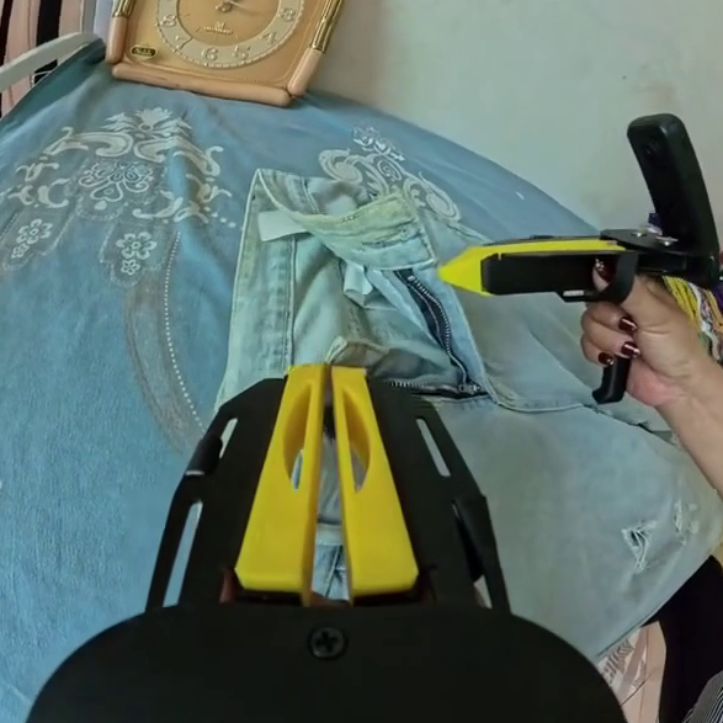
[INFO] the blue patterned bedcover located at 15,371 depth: 17.9cm.
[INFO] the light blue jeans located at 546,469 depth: 32.0cm.
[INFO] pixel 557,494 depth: 31.0cm.
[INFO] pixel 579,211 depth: 98.1cm.
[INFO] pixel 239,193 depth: 37.2cm.
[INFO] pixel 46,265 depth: 22.8cm.
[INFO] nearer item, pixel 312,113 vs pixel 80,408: Pixel 80,408.
